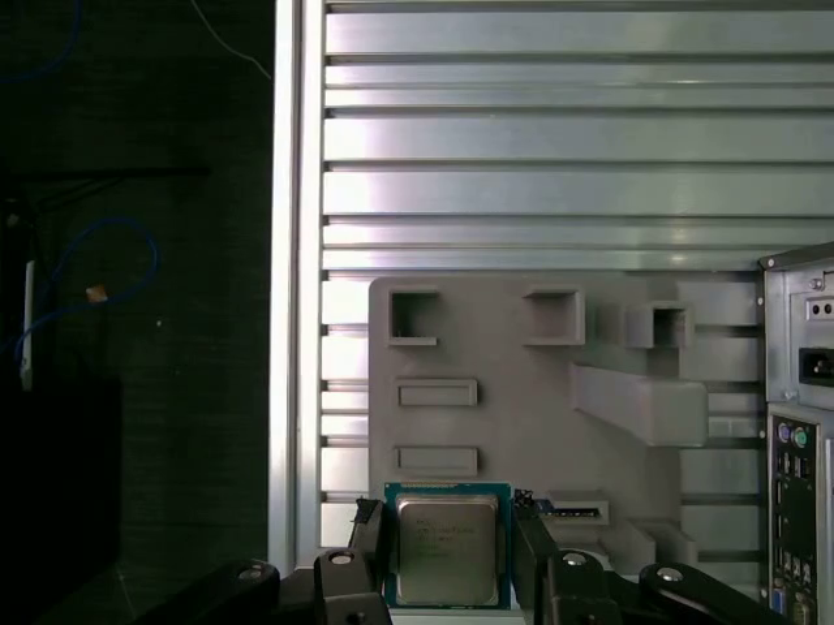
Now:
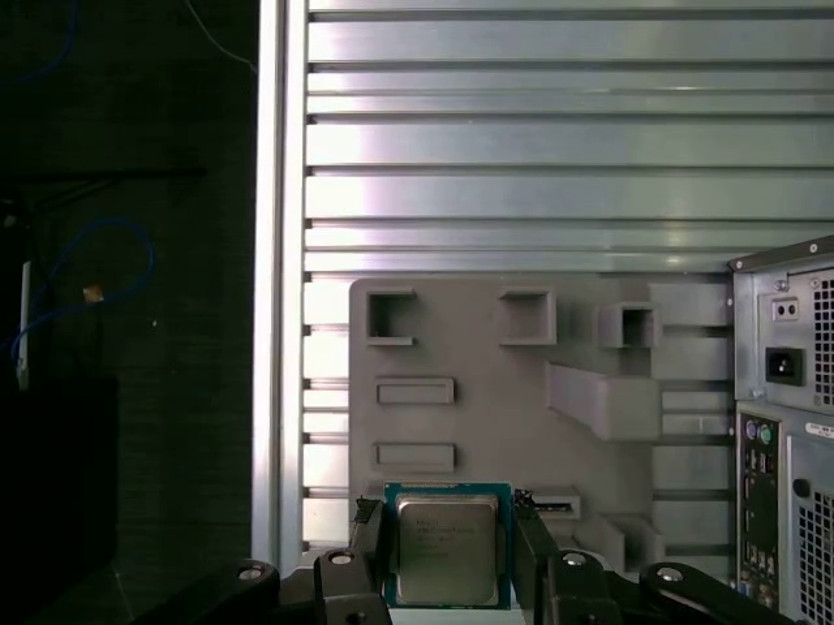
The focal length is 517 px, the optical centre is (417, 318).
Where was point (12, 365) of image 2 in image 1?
[16, 365]
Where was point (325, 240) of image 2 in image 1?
[343, 237]
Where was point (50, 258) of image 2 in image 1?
[53, 258]
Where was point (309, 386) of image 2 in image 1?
[327, 387]
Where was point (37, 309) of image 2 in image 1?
[40, 309]
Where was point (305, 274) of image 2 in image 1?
[323, 272]
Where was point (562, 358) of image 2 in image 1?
[587, 359]
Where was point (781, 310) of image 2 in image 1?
[815, 309]
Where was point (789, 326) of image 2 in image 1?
[824, 326]
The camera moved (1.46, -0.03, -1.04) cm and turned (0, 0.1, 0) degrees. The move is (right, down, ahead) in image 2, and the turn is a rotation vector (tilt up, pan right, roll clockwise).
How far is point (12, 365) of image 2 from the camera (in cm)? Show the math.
Same point in image 1: (16, 365)
Lens distortion: small
Corrected for the turn = (16, 365) rotated by (0, -0.1, 0) degrees = (15, 365)
Shift in x = 15 - 12 = 3 px, too small to triangulate
Depth by eye ≈ 98.5 cm
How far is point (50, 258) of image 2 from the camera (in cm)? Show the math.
Same point in image 1: (53, 258)
Lens distortion: small
Corrected for the turn = (53, 258) rotated by (0, -0.1, 0) degrees = (52, 258)
Shift in x = 52 - 50 = 2 px, too small to triangulate
Depth by eye ≈ 124.3 cm
